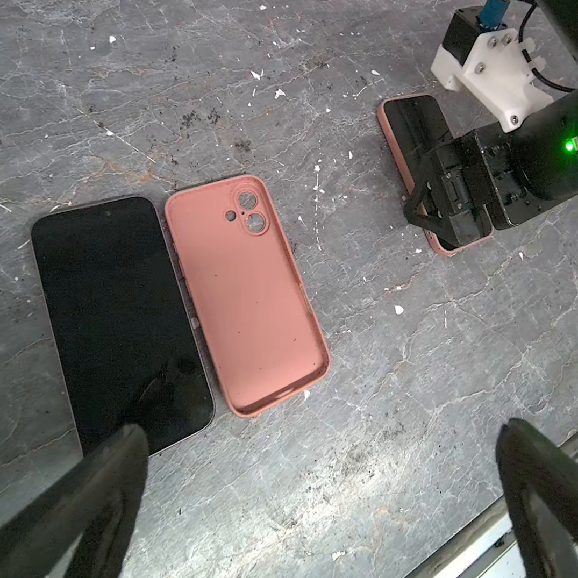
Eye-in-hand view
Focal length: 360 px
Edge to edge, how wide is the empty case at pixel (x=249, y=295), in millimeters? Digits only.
77
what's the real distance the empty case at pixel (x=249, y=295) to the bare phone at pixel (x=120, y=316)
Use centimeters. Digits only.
8
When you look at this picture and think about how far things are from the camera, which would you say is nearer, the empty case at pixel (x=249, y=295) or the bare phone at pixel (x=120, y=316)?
bare phone
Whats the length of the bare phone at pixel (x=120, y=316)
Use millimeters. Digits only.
148
